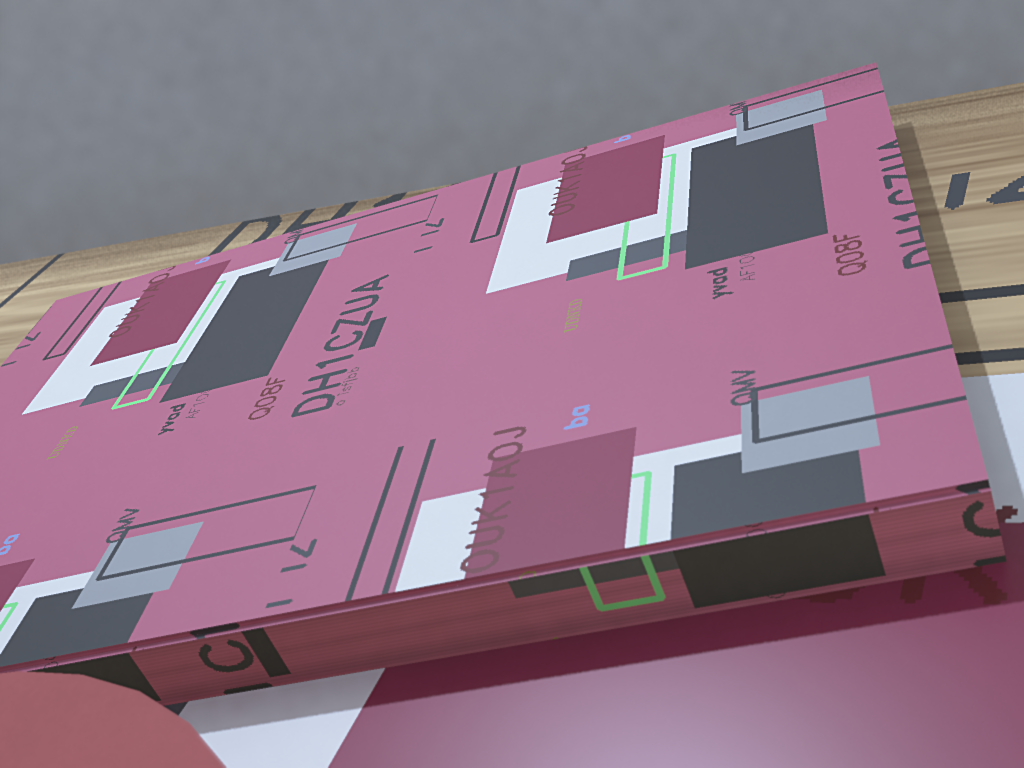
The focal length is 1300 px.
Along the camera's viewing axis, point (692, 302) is 21 cm out.
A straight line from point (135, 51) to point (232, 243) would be 32 cm long.
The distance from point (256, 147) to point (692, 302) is 47 cm.
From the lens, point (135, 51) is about 64 cm away.
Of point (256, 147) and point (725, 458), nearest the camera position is point (725, 458).
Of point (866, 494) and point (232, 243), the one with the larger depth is point (232, 243).
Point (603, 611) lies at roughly 17 cm from the camera.
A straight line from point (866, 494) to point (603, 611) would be 4 cm long.
